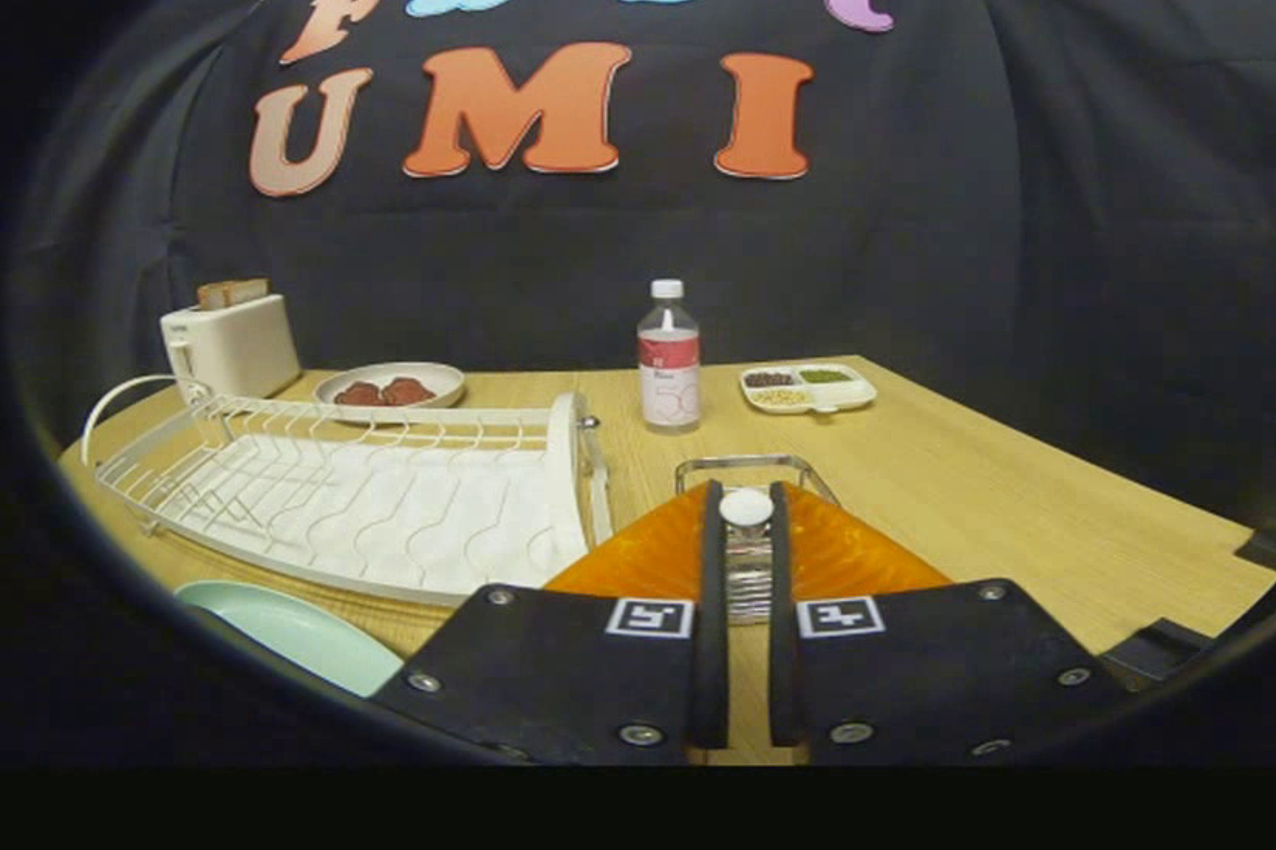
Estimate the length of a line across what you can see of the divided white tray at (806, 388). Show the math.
Physical size ~ 16.0 cm
Endpoints: (740, 388), (876, 388)
Size in the image = 876 - 740 = 136 px
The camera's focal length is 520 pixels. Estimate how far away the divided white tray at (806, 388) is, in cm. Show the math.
Depth = focal length * physical size / size in the image = 520 * 16.0 / 136 = 61.2 cm
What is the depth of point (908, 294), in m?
0.74
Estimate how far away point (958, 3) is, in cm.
65.4
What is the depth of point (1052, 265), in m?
0.72
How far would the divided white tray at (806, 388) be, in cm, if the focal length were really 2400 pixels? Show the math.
Depth = focal length * physical size / size in the image = 2400 * 16.0 / 136 = 282.4 cm
